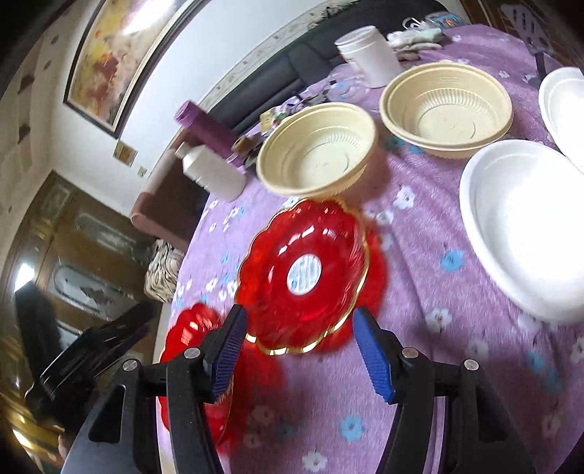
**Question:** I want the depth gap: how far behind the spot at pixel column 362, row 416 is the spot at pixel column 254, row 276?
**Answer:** approximately 13.4 cm

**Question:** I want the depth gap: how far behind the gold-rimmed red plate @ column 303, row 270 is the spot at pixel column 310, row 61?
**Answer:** approximately 71.4 cm

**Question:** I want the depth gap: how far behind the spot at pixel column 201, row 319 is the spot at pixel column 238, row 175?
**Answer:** approximately 17.3 cm

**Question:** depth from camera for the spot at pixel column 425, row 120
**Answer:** approximately 20.2 cm

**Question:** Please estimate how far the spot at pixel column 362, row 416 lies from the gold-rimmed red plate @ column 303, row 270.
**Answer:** approximately 15.8 cm

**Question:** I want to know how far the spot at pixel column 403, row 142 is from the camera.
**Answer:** approximately 21.4 cm

